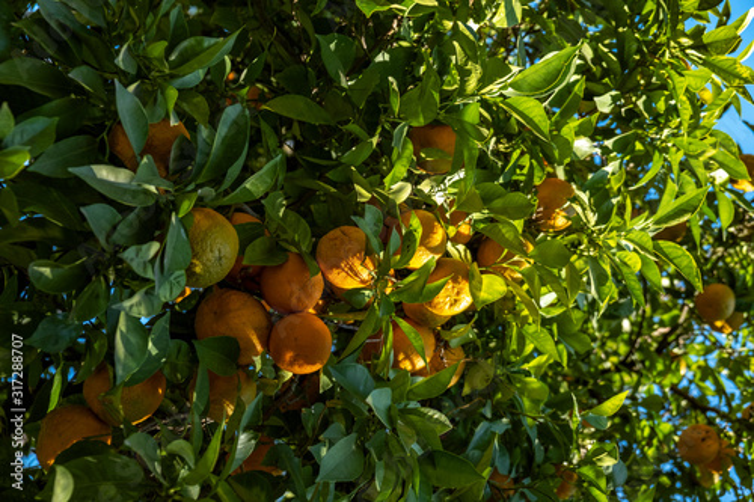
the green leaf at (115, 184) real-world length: 7.6 cm
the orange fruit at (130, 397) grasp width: 7.8 cm
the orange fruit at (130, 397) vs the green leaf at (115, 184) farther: the orange fruit
